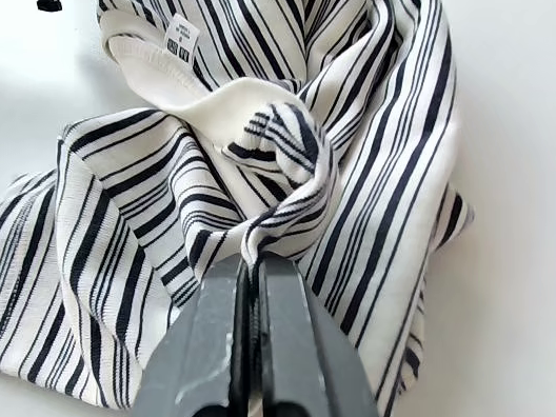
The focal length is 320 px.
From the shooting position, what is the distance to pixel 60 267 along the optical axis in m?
0.122

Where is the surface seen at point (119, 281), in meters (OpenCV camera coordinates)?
(-0.063, 0.029, 0.121)

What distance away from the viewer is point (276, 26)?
0.597 ft

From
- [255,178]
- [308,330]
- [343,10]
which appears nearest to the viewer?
[308,330]

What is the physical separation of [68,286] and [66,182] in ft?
0.142

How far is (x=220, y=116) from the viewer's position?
5.54 inches

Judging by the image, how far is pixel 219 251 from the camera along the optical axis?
0.343ft

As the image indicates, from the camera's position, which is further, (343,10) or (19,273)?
(343,10)

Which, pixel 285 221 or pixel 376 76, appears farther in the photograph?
pixel 376 76

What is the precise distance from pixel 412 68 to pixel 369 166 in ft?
0.159

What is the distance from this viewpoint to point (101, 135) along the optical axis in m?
0.138

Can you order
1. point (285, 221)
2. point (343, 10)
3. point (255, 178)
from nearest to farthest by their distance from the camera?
point (285, 221) < point (255, 178) < point (343, 10)

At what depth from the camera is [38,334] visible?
11.8 centimetres

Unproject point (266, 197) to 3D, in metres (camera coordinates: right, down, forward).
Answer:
(-0.004, -0.004, 0.127)

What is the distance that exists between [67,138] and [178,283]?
0.081 meters

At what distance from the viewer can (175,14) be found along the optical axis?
181mm

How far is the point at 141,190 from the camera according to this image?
0.439 feet

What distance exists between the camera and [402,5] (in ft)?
0.523

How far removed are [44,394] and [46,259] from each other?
53mm

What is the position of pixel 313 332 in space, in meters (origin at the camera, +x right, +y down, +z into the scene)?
(0.007, 0.024, 0.060)

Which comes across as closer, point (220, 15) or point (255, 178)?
point (255, 178)

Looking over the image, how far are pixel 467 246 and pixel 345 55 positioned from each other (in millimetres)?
97

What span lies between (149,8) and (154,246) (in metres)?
0.138
